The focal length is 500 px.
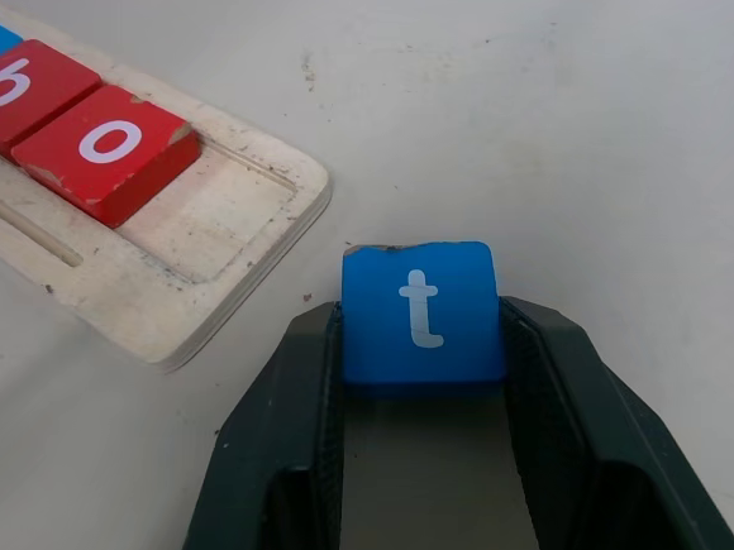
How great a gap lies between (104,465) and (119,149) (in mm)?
71

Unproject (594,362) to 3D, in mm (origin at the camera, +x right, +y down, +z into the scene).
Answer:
(32, 12, 70)

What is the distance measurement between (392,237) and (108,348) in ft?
0.21

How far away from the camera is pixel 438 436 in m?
0.09

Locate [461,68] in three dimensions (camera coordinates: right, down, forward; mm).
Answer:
(27, -60, 142)

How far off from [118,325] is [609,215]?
0.11m

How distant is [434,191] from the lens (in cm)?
12.0

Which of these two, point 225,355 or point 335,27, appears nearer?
point 225,355

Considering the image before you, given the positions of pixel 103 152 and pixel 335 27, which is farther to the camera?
pixel 335 27

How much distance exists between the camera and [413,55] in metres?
0.15

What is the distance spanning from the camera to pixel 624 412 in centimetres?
6.3

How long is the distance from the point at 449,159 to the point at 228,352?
0.230ft

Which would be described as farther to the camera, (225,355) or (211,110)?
(211,110)

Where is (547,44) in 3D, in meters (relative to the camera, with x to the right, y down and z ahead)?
(0.054, -0.069, 0.147)

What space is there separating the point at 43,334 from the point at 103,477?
3.4cm

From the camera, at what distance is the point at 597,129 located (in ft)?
0.42

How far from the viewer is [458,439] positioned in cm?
9.4

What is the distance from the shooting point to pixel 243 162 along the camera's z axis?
122 millimetres

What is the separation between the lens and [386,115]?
133 millimetres

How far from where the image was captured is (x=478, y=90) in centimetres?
13.8

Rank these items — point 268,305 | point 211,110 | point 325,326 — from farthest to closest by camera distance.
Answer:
point 211,110
point 268,305
point 325,326

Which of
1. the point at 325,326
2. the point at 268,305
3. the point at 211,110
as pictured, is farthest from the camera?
the point at 211,110

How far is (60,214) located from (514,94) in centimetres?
11.9
